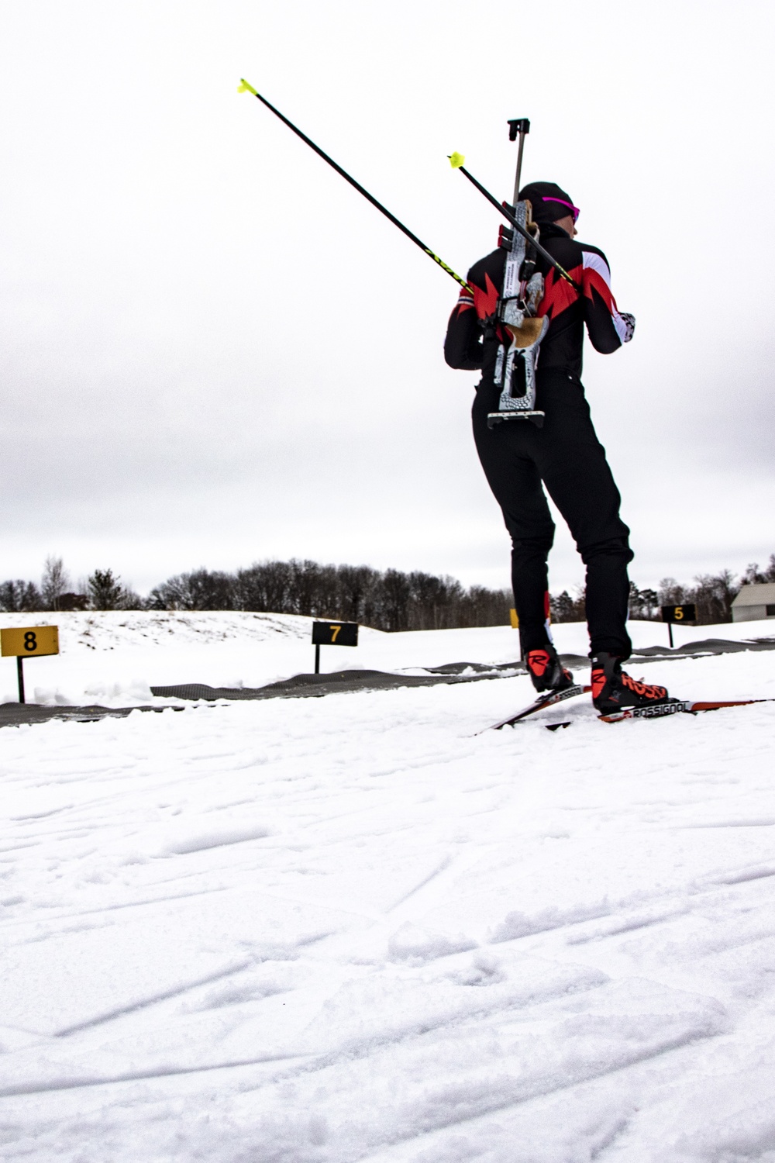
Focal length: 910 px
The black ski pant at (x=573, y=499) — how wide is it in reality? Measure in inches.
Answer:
15.2in.
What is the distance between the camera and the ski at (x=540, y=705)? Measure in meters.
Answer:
3.085m.
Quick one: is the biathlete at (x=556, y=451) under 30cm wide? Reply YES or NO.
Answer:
NO.
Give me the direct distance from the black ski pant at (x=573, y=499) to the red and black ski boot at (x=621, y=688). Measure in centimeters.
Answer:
63.2cm.
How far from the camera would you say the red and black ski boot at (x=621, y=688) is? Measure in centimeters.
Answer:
293.0cm.
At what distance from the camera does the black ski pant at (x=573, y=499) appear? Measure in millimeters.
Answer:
2999mm.
